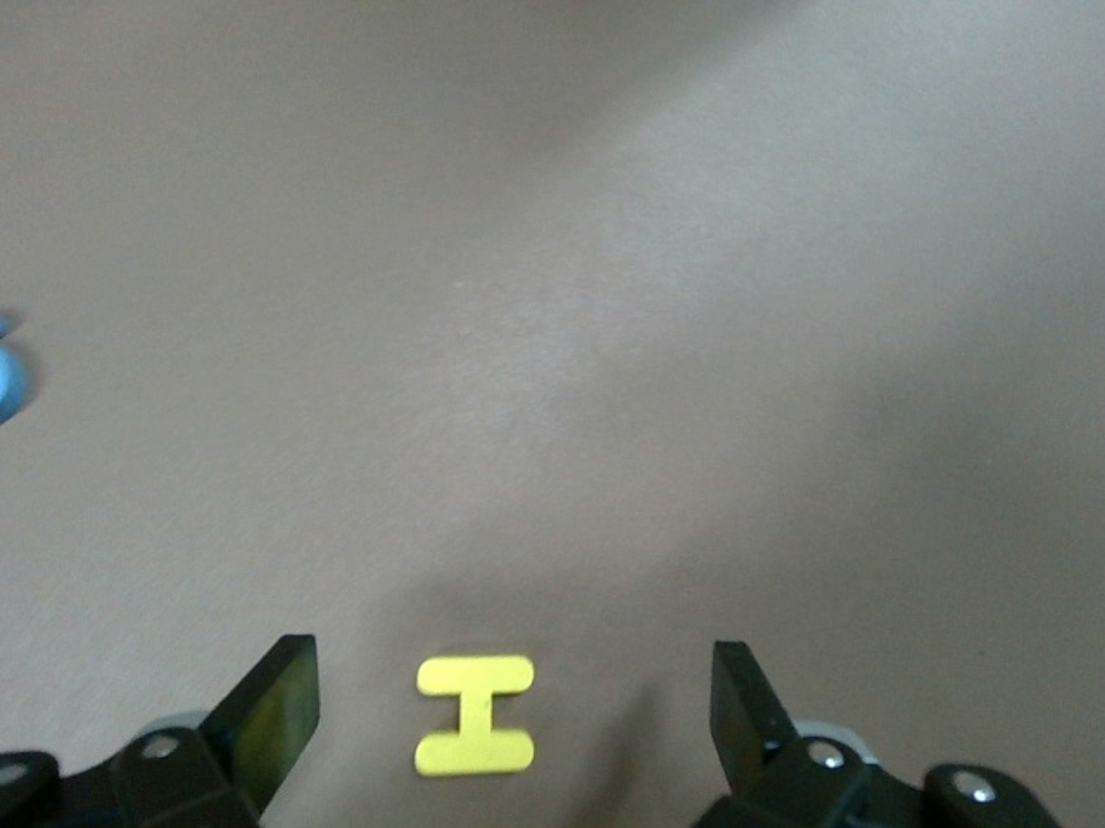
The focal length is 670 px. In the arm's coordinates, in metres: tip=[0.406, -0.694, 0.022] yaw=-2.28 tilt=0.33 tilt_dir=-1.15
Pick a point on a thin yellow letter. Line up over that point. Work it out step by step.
Thin yellow letter: pixel (477, 715)
Where the gripper would land: (509, 661)
Gap right in the picture: about -0.009 m
Gap up in the picture: about -0.014 m
Picture right, in the arm's axes = (cos(yaw), sin(yaw)) = (cos(-2.28), sin(-2.28)) = (-0.651, -0.759)
Picture up, in the arm's axes = (-sin(yaw), cos(yaw)) = (0.759, -0.651)
Move = gap right * picture right + gap up * picture up = -0.009 * (-0.651, -0.759) + (-0.014) * (0.759, -0.651) = (-0.005, 0.016) m
Target = tip + move = (0.406, -0.694) + (-0.005, 0.016) = (0.401, -0.678) m
Distance to move = sqrt((-0.005)^2 + 0.016^2) = 0.017 m
Lined up before the move (within 0.02 m)? 0.017 < 0.02, so yes
